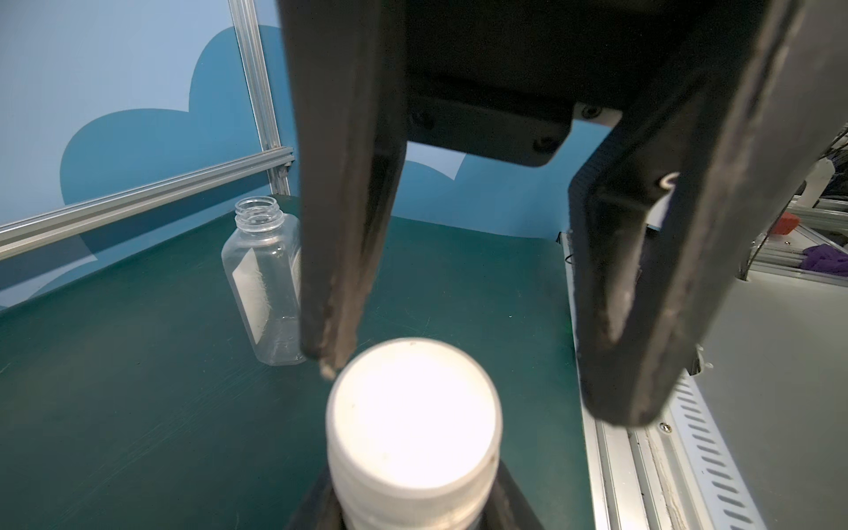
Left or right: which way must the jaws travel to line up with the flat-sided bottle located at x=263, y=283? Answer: left
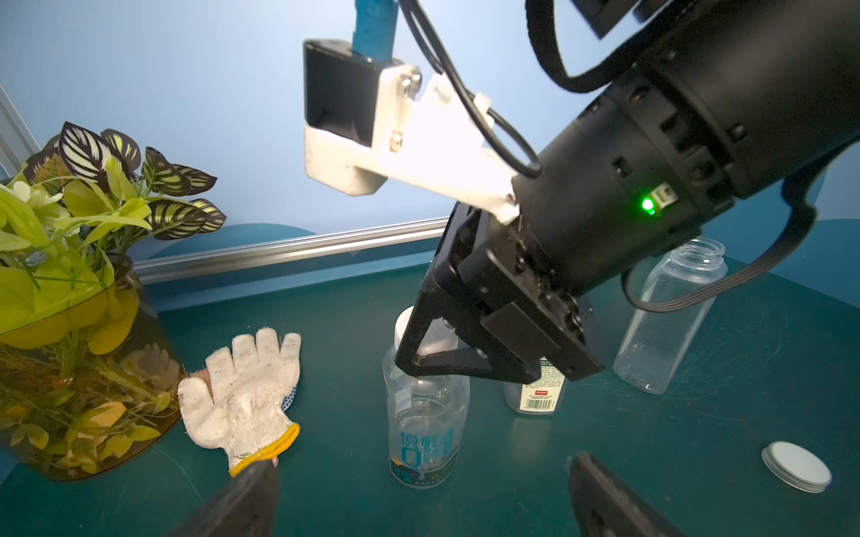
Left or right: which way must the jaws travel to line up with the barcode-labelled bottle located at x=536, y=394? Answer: right
